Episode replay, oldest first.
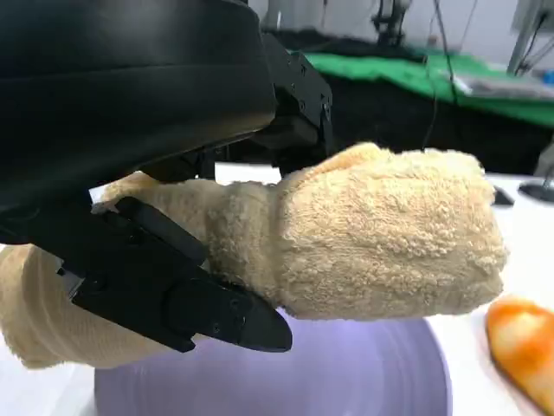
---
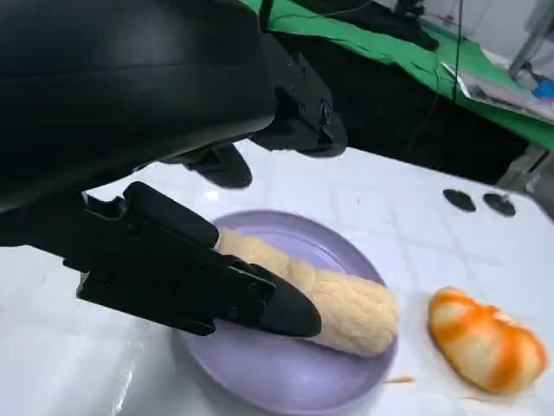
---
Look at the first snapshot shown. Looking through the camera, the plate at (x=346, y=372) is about 0.208 m away.
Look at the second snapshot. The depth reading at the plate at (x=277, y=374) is 0.251 m.
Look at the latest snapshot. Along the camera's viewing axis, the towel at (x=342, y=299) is 0.256 m out.
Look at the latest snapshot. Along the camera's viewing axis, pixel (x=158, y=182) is 0.389 m out.
